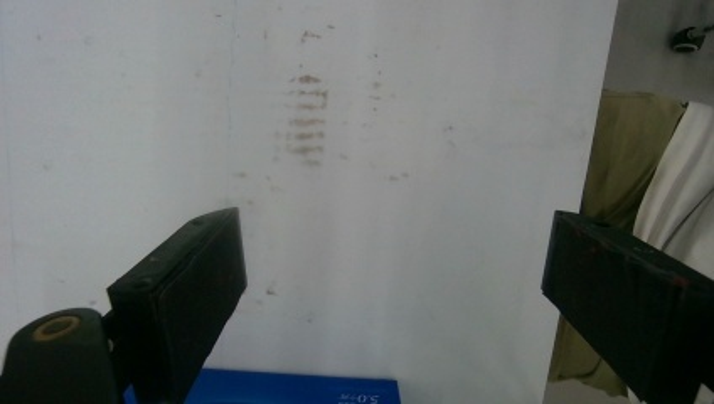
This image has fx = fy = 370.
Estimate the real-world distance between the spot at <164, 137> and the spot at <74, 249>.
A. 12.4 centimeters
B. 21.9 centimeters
A. 12.4 centimeters
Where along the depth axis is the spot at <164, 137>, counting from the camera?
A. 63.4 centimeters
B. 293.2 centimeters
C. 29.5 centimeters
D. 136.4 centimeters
C. 29.5 centimeters
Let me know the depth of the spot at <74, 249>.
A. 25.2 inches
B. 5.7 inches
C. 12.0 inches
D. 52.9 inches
C. 12.0 inches
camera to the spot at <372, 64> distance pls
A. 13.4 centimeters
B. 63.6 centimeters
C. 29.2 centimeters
C. 29.2 centimeters
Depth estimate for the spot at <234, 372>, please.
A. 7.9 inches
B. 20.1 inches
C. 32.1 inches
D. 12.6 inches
D. 12.6 inches
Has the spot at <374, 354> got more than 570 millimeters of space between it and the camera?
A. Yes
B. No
B. No
